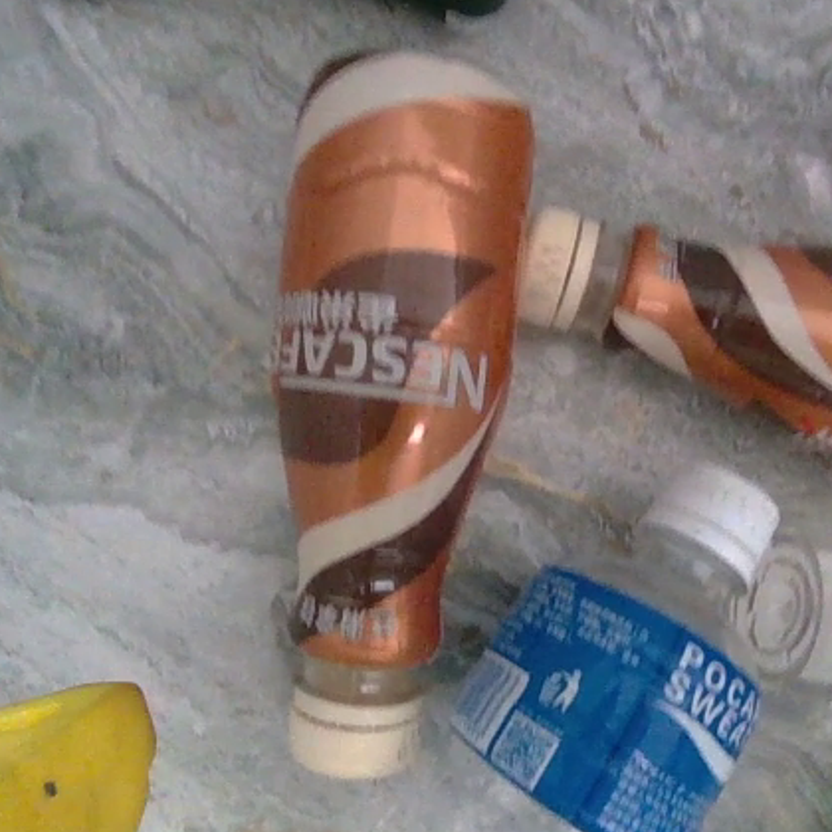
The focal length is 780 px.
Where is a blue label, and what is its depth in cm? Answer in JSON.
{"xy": [605, 708], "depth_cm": 16.3}
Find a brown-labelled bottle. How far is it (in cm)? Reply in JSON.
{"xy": [407, 207], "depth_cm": 16.5}
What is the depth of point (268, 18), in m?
0.228
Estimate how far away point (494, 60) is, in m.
0.242
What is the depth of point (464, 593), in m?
0.219
